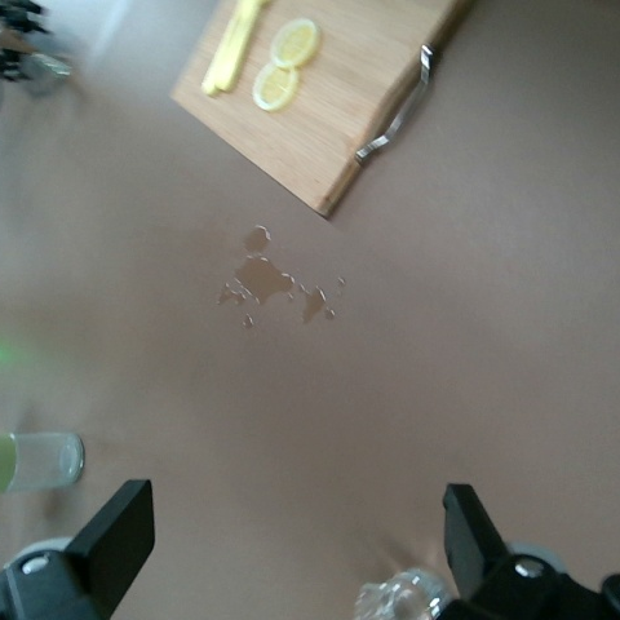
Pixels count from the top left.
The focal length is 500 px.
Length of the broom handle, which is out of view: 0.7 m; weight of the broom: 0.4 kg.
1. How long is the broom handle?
0.7 m
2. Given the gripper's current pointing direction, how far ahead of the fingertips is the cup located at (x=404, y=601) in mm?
192
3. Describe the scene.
A wooden board with a metal handle holds some lemon slices and a yellow utensil on a plain brownish surface. A small puddle of clear liquid lies near the board, and clear glass-like items sit near the edges. Two black gripper fingers reach in from the bottom.
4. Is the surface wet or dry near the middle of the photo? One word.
Wet
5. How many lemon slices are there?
There are two lemon slices.
